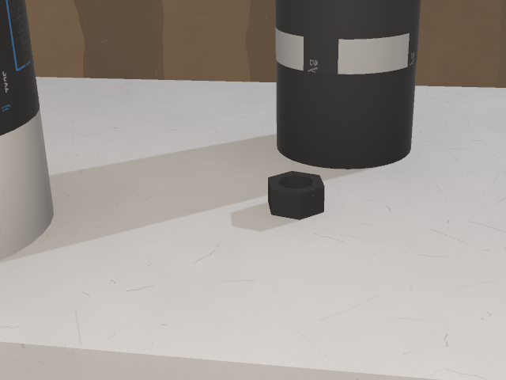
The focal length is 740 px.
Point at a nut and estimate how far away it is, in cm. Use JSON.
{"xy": [296, 198], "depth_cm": 25.8}
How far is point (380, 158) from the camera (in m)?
0.307
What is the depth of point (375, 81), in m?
0.293
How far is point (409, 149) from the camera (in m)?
0.321
